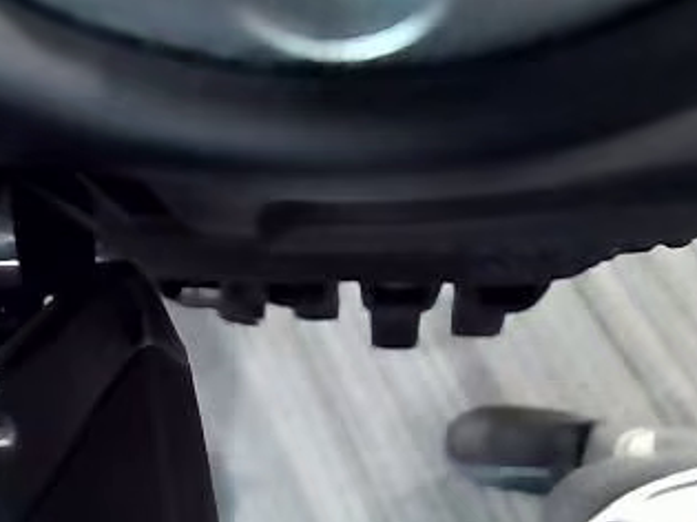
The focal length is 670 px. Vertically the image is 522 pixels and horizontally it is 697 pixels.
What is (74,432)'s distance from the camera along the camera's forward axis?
0.053 m

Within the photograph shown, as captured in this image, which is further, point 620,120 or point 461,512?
point 461,512

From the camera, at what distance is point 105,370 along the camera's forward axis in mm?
58

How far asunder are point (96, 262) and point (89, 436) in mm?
18

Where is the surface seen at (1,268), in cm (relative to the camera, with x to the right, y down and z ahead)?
(-2.9, 0.1, 5.4)

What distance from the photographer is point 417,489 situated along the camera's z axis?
572 millimetres

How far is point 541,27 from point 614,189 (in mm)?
19

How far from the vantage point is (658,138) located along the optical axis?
61mm

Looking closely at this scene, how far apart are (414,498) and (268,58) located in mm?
568

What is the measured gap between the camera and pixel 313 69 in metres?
0.053

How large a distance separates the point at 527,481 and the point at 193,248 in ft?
1.821

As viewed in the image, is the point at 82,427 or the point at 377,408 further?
the point at 377,408

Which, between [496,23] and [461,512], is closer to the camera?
[496,23]

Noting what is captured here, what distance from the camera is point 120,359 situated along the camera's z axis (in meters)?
0.060

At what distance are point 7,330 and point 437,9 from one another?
1.71 inches

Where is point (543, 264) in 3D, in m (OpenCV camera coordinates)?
(0.022, 0.001, 0.080)

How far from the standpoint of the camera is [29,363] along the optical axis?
1.96 inches

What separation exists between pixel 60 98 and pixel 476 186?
0.035 m

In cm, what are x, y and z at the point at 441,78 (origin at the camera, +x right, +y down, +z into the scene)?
(0.7, -1.4, 5.5)

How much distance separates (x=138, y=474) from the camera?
0.058 meters

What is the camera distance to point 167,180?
0.057 m
